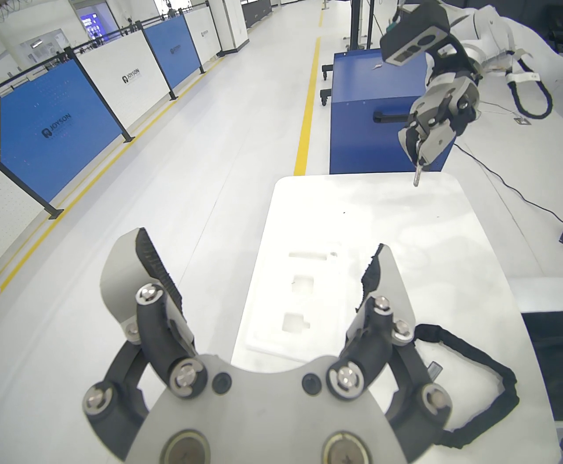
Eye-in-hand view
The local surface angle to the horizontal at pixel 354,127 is 90°.
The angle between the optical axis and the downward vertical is 40°.
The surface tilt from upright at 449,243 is 90°.
